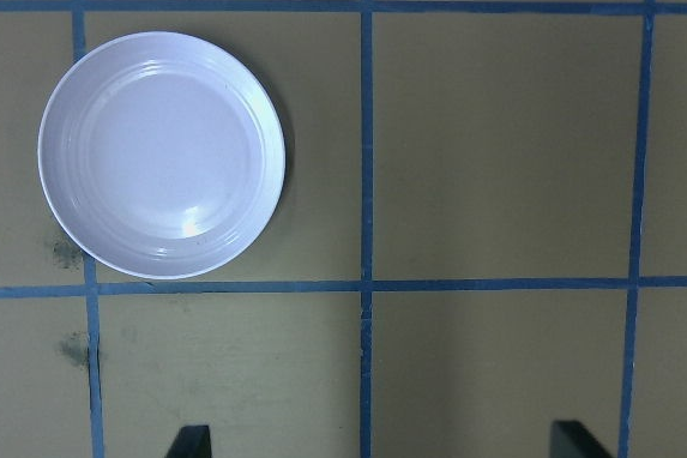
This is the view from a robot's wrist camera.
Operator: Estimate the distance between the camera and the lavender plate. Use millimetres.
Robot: ~471mm
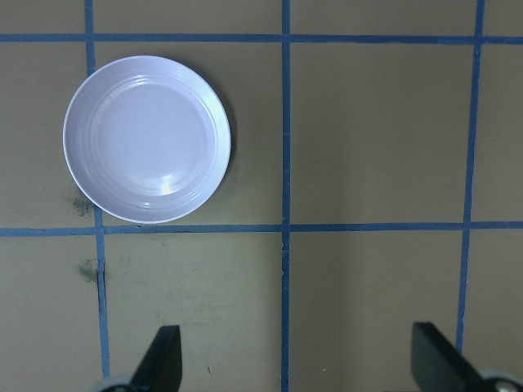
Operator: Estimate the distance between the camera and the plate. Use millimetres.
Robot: ~473mm
